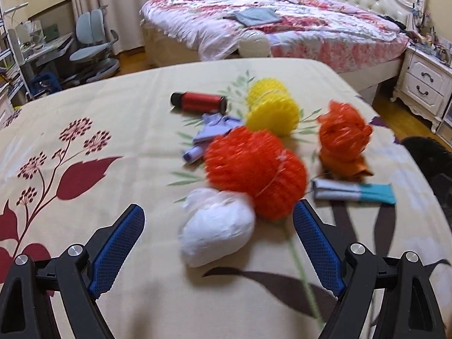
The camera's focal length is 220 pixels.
**Depth reading at the white crumpled wad at 216,236?
(A) 57.4 centimetres
(B) 33.4 centimetres
(C) 19.4 centimetres
(D) 11.3 centimetres**
(D)

**Tell me if the white crumpled wad at 216,236 would slide into a 3 centimetres opening without touching the sides.
(A) Yes
(B) No**
(B)

**When you look at this photo, can you tell me which of the two, the red bottle at 199,101 or the blue-and-white tube at 354,193, is positioned farther away from the camera that took it?
(A) the red bottle
(B) the blue-and-white tube**
(A)

**Distance of the red-orange plastic bag at 343,131 from the lens?
(A) 7.6 centimetres
(B) 3.8 centimetres
(C) 15.5 centimetres**
(C)

